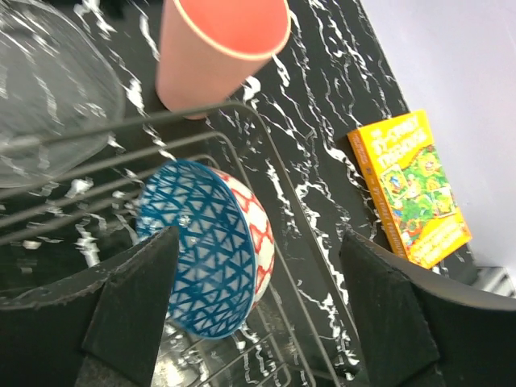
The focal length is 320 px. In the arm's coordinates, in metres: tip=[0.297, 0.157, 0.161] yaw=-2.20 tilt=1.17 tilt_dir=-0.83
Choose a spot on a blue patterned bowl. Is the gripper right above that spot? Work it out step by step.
Blue patterned bowl: pixel (185, 197)
Where the gripper would land: (186, 258)
Error right in the image ≈ -0.017 m
Error up in the image ≈ 0.039 m
Image right, in the arm's axes = (cos(yaw), sin(yaw)) = (cos(-2.20), sin(-2.20)) = (-0.589, -0.808)
Image up, in the arm's axes = (-sin(yaw), cos(yaw)) = (0.808, -0.589)
Move = error right * image right + error up * image up = -0.017 * (-0.589, -0.808) + 0.039 * (0.808, -0.589) = (0.042, -0.009) m
Target = tip + move = (0.297, 0.157) + (0.042, -0.009) = (0.339, 0.148) m
Distance to move = sqrt(0.042^2 + (-0.009)^2) = 0.043 m
Lined up (within 0.02 m)? 0.043 >= 0.02, so no
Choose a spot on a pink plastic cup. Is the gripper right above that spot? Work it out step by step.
Pink plastic cup: pixel (196, 47)
Where the gripper would land: (186, 258)
Error right in the image ≈ -0.026 m, after correcting for the viewing angle (in raw pixels, the point is right of the landing spot)
Error up in the image ≈ 0.126 m
Image right, in the arm's axes = (cos(yaw), sin(yaw)) = (cos(-2.20), sin(-2.20)) = (-0.589, -0.808)
Image up, in the arm's axes = (-sin(yaw), cos(yaw)) = (0.808, -0.589)
Move = error right * image right + error up * image up = -0.026 * (-0.589, -0.808) + 0.126 * (0.808, -0.589) = (0.117, -0.053) m
Target = tip + move = (0.297, 0.157) + (0.117, -0.053) = (0.414, 0.104) m
Distance to move = sqrt(0.117^2 + (-0.053)^2) = 0.128 m
Lined up (within 0.02 m)? 0.128 >= 0.02, so no
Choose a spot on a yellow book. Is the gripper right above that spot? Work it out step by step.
Yellow book: pixel (425, 227)
Where the gripper would land: (186, 258)
Error right in the image ≈ 0.304 m
Error up in the image ≈ 0.044 m
Image right, in the arm's axes = (cos(yaw), sin(yaw)) = (cos(-2.20), sin(-2.20)) = (-0.589, -0.808)
Image up, in the arm's axes = (-sin(yaw), cos(yaw)) = (0.808, -0.589)
Move = error right * image right + error up * image up = 0.304 * (-0.589, -0.808) + 0.044 * (0.808, -0.589) = (-0.144, -0.272) m
Target = tip + move = (0.297, 0.157) + (-0.144, -0.272) = (0.153, -0.115) m
Distance to move = sqrt((-0.144)^2 + (-0.272)^2) = 0.308 m
Lined up (within 0.02 m)? 0.308 >= 0.02, so no
